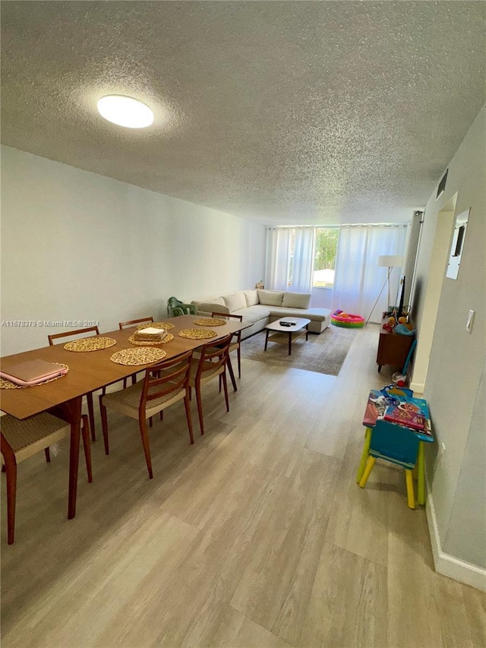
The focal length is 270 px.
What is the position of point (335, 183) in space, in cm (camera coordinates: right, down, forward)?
(111, -170, 329)

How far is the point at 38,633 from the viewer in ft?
3.48

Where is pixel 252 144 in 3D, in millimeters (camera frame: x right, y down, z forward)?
(78, -1475, 2246)

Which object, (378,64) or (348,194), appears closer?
(378,64)

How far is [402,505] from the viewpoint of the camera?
5.57ft

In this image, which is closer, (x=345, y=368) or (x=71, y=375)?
(x=71, y=375)

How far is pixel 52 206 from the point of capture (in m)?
2.89

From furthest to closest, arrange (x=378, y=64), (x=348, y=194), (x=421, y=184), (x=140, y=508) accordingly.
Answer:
(x=348, y=194) > (x=421, y=184) > (x=140, y=508) > (x=378, y=64)

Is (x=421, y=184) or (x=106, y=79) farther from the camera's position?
(x=421, y=184)

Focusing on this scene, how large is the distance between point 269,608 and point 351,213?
556 cm

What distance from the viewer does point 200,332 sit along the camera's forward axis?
2.67 meters

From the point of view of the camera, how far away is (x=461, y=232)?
1701 millimetres

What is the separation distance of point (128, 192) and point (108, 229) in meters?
0.61

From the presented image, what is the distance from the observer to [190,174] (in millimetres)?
3129

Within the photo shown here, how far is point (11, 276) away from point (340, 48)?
123 inches

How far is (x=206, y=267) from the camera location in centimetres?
543

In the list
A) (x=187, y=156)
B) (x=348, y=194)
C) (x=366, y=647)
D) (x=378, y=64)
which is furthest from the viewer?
(x=348, y=194)

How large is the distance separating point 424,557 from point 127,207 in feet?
14.3

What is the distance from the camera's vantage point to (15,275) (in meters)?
2.68

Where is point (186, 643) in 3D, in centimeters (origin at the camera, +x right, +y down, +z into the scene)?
(-22, 124, 106)

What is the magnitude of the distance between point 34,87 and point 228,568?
282cm

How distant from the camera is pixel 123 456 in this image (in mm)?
2025

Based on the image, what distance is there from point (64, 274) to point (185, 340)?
70.4 inches
